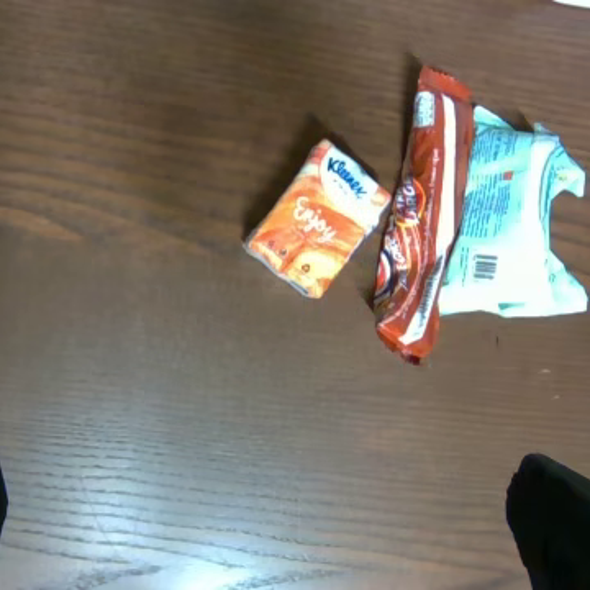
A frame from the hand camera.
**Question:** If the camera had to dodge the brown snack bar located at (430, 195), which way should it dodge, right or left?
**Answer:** left

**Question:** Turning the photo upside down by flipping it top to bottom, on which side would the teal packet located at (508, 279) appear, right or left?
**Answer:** right

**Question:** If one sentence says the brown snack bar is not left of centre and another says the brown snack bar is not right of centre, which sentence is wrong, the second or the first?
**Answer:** the second

